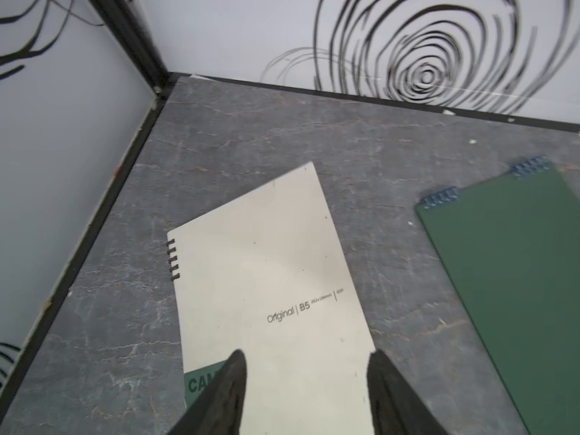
**Please report the distance between the lens and the point at (x=45, y=125). Round it. Reply in plain English.**
32 cm.

**The point at (x=283, y=99) nearer to the lens than the point at (x=125, y=332)? Answer yes or no.**
no

**camera to the point at (x=83, y=303) distance pls
Round it. Reply in plain English.**
About 29 cm from the camera.

**Estimate the distance from the camera to the point at (x=218, y=160). Round it. Reply in plain English.**
The point at (x=218, y=160) sits about 34 cm away.

